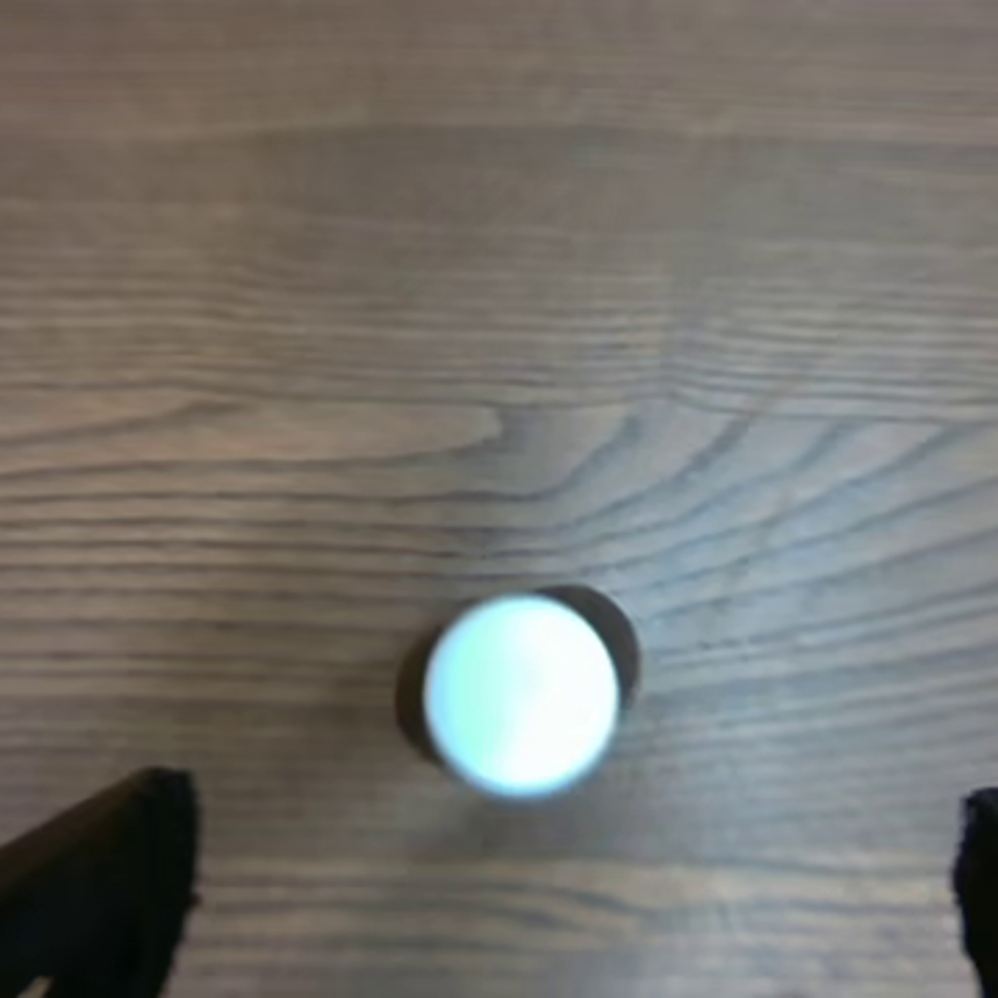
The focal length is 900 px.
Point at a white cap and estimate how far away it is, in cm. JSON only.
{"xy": [525, 680], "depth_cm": 13.8}
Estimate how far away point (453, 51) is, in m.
0.274
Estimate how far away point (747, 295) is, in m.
0.269
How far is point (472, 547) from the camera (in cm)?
25.2
